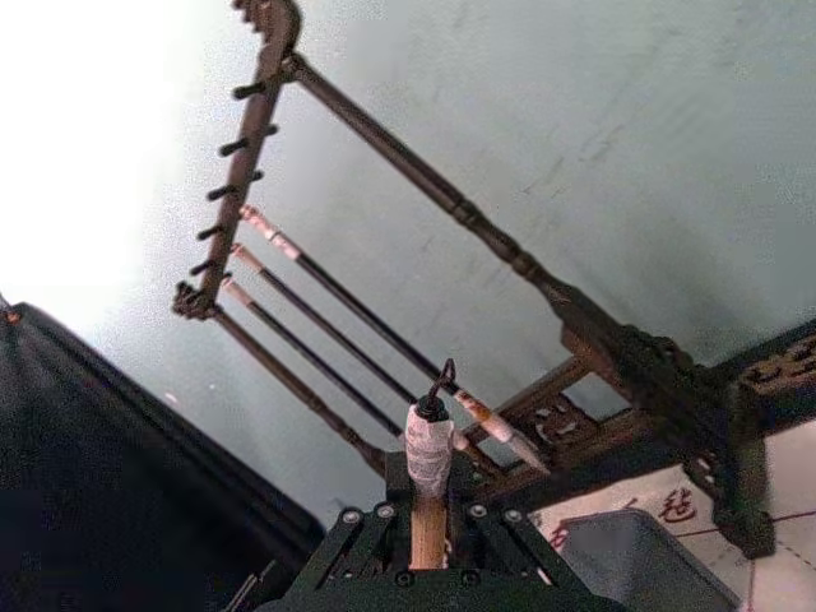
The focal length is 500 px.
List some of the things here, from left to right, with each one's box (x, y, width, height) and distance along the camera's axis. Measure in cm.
- black fabric chair: [0, 305, 324, 307]; 92.4 cm
- white calligraphy practice mat: [530, 422, 286, 190]; 20.8 cm
- gray plastic box: [561, 509, 179, 103]; 20.4 cm

